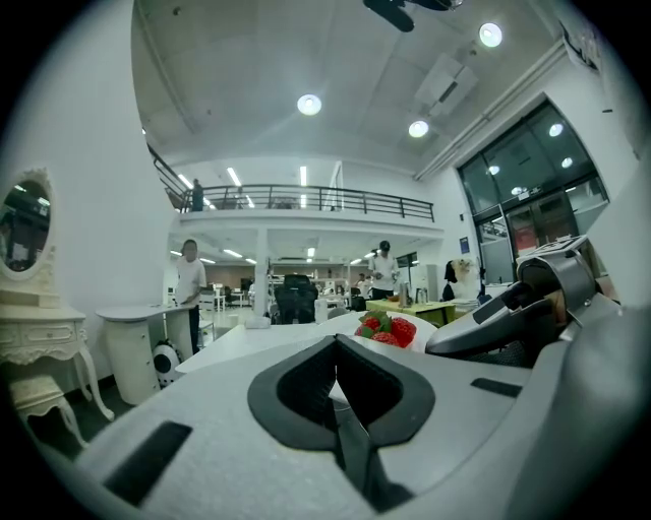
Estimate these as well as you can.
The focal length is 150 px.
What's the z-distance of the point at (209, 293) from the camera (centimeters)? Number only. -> 534
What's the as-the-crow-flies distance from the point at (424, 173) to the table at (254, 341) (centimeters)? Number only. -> 650
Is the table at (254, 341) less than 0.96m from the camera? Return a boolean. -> True
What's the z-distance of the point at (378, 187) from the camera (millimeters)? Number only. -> 4649
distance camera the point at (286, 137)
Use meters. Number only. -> 3.95
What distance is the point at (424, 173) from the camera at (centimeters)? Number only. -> 459
